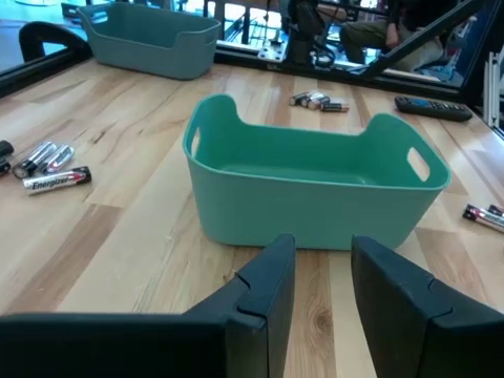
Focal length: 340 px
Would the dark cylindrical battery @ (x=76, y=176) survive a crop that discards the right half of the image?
yes
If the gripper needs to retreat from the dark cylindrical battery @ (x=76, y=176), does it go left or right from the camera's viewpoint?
right
